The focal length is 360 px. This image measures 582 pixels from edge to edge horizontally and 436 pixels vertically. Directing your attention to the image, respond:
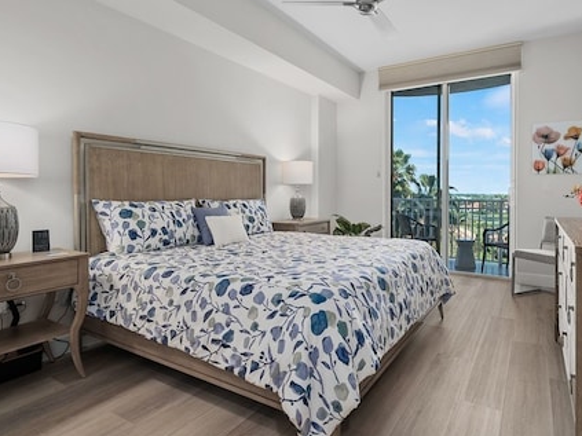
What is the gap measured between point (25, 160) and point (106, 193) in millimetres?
769

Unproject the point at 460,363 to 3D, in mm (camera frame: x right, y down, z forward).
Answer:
(1123, 958, 2263)

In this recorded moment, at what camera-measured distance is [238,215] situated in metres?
3.44

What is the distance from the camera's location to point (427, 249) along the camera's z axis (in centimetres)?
280

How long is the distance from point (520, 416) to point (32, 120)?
3.41 m

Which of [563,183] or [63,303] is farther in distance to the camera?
[563,183]

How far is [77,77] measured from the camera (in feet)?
9.24

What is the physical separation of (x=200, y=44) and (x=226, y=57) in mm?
345

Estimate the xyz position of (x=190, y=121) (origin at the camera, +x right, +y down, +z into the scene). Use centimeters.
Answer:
(-94, -94, 360)

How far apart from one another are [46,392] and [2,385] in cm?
32

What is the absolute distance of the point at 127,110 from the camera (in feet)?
10.2

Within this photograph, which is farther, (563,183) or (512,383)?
(563,183)

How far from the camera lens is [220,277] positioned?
1.99 m

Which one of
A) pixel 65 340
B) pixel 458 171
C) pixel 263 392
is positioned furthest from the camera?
pixel 458 171

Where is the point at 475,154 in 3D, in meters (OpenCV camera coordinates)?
(2.46, -0.84, 4.44)

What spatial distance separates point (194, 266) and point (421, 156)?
3.79 m

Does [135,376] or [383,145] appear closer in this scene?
[135,376]

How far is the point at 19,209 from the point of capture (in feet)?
8.54

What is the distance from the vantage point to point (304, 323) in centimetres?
154

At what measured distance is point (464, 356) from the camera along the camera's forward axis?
7.69ft

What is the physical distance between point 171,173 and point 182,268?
1.43m

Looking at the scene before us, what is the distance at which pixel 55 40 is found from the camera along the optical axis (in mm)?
2692

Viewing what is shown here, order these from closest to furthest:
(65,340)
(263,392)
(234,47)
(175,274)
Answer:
(263,392) → (175,274) → (65,340) → (234,47)
